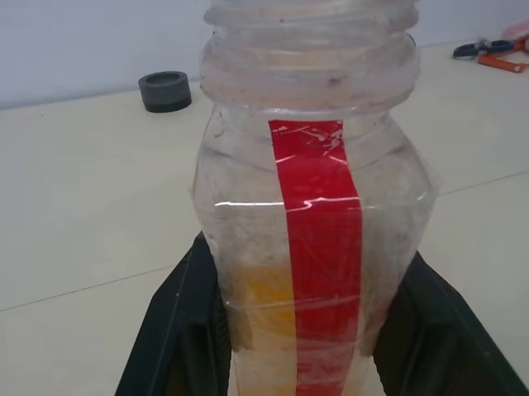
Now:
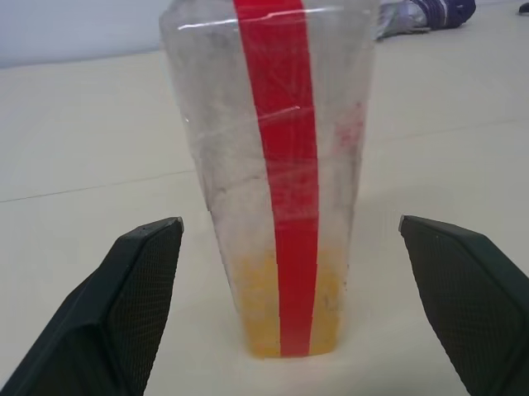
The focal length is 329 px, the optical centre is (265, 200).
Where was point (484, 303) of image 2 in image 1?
on the gripper
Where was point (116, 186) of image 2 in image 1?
[43, 304]
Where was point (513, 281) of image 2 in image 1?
on the gripper
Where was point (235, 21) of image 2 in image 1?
moved
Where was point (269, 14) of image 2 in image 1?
moved
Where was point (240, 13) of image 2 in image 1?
moved
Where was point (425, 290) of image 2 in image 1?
on the gripper
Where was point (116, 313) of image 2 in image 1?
on the gripper
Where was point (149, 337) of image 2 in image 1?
on the gripper
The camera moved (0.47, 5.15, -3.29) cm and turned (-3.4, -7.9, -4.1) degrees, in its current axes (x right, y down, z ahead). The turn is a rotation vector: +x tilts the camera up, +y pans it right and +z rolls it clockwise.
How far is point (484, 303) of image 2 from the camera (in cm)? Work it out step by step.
In image 1: it moves with the camera, so can't triangulate
Estimated depth ≈ 6.5 cm
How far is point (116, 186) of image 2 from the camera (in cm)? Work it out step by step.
In image 1: (43, 304)
Lens distortion: small
With the camera's turn undone = (43, 304) rotated by (3.4, 7.9, 4.1) degrees = (101, 263)
Parallax in y = 263 − 186 = 77 px
Pixels from centre = 263 − 200 = 63 px
Depth = (focal length × move down − pixels from centre × move ahead) / parallax = (329 × 5.15 − 63 × (-3.29)) / 77 = (1694.35 − (-207.27)) / 77 = 1901.62 / 77 = 24.7 cm
